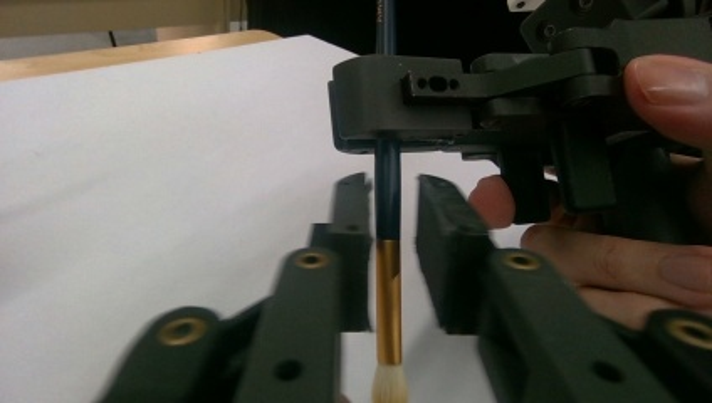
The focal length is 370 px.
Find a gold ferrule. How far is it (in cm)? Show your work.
Pixel: (387, 247)
Edge pixels: (388, 240), (388, 363)
Size in pixels = 363 - 240 = 123 px
Real size ≈ 3.2 cm
Distance from the camera = focal length · real size / size in pixels = 370 · 3.2 / 123 = 9.6 cm
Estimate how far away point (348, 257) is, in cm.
7.9
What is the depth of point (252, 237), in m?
0.220
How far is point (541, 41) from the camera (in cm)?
16.4
